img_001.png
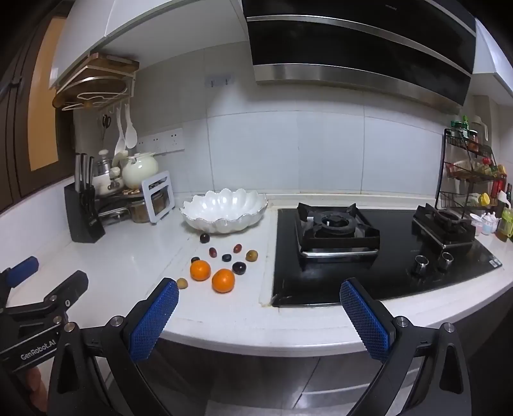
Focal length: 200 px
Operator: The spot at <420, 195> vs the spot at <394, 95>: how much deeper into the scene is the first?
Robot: 156 millimetres
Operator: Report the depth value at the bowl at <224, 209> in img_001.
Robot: 718 millimetres
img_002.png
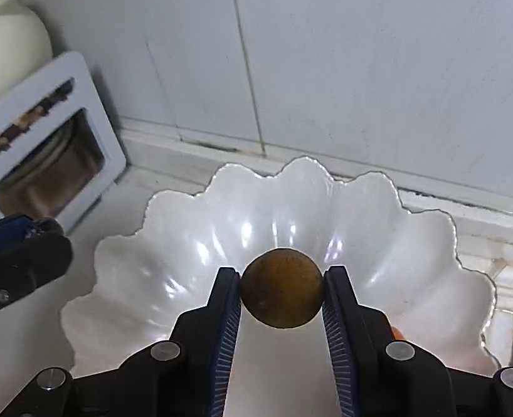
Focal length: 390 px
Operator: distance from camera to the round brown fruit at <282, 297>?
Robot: 113 millimetres
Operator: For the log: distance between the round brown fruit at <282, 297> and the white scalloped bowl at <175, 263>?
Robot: 211 millimetres
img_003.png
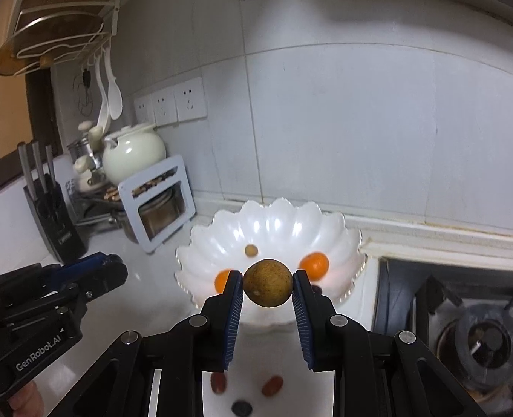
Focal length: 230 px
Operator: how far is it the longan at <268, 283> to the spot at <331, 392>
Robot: 197 millimetres
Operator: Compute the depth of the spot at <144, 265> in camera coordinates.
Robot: 433 millimetres
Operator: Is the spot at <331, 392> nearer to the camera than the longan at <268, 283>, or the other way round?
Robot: the longan at <268, 283>
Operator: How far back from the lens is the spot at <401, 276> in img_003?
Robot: 313 millimetres
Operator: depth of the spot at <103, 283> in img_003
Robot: 125 millimetres
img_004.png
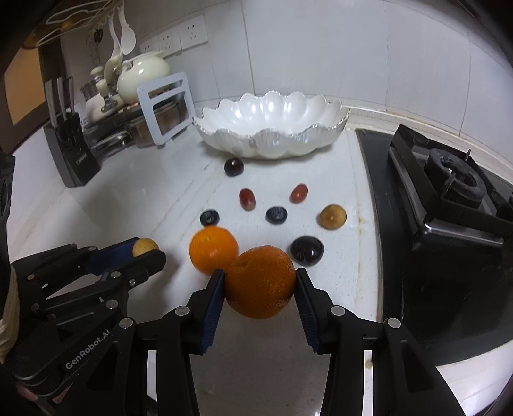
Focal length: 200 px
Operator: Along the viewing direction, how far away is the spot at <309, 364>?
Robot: 114 millimetres
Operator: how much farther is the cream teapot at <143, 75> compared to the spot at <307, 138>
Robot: 85 millimetres
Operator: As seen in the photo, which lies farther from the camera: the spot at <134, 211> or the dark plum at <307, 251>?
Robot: the spot at <134, 211>
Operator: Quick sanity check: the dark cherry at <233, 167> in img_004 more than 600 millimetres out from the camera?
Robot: no
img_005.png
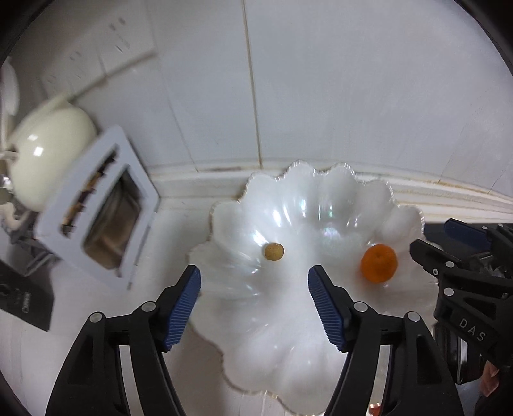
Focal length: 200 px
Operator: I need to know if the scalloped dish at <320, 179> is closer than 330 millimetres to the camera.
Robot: yes
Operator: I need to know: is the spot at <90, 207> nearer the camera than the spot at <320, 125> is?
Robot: yes
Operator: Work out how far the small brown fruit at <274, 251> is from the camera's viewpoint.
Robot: 230 millimetres
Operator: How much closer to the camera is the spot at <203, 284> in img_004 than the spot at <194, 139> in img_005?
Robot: 84 millimetres
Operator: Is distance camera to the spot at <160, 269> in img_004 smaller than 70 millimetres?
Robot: no
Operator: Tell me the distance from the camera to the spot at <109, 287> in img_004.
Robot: 82 millimetres
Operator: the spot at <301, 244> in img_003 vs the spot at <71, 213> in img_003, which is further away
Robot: the spot at <71, 213> in img_003
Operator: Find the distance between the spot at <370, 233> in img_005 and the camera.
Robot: 240 millimetres
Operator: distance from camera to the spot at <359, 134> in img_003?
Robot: 350 millimetres
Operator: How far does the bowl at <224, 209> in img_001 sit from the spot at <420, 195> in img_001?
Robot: 873 millimetres
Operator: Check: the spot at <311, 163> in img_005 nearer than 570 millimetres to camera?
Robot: yes
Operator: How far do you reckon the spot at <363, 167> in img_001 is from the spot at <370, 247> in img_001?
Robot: 395 millimetres
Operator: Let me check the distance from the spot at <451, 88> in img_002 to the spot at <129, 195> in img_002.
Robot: 352 millimetres
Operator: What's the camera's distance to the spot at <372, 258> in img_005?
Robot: 194 millimetres
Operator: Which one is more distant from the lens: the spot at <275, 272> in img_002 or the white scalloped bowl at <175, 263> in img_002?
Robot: the white scalloped bowl at <175, 263> in img_002
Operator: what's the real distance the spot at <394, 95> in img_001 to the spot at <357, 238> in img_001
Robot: 618 millimetres
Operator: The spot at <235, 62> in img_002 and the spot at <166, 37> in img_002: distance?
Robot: 76 millimetres
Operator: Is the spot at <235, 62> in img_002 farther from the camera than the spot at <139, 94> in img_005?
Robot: yes
